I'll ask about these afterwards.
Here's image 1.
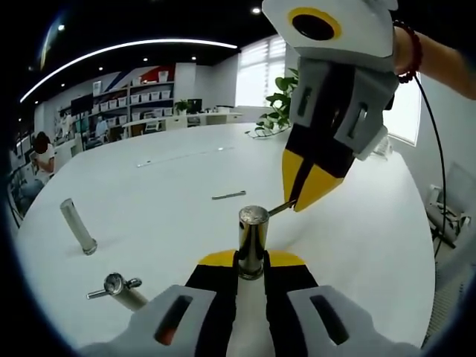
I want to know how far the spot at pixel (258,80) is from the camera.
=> 3.14 m
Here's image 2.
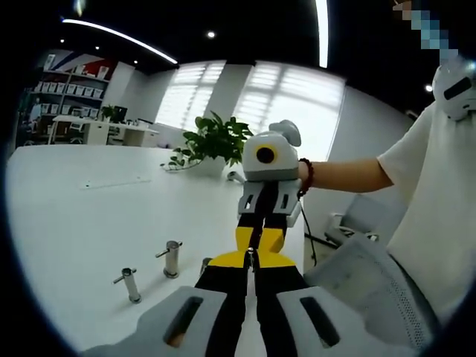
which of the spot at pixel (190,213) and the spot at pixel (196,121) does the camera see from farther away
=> the spot at pixel (196,121)
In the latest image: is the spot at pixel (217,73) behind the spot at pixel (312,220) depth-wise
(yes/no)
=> yes
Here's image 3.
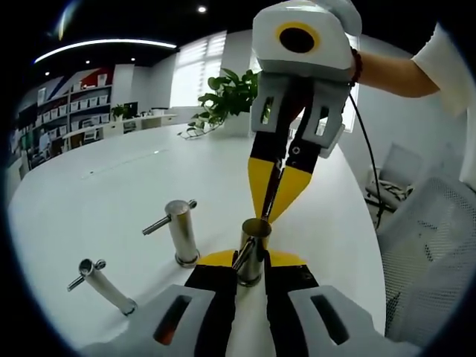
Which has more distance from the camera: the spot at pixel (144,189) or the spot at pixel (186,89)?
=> the spot at pixel (186,89)
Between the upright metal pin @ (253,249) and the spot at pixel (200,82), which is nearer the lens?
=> the upright metal pin @ (253,249)
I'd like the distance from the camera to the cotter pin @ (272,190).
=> 0.12 m
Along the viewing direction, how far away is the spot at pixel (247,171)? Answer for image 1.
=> 0.32 m
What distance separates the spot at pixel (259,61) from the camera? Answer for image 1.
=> 2.92 m
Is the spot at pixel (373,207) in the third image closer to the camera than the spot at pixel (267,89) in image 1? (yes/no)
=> yes
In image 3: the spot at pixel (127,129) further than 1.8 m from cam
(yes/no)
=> yes
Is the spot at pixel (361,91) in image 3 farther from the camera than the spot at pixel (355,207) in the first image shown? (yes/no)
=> yes
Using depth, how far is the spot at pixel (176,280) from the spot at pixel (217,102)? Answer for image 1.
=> 5.30 m
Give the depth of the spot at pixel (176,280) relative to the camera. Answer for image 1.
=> 0.10 m
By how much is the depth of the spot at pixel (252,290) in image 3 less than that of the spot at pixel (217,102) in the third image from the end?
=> 4.50 m
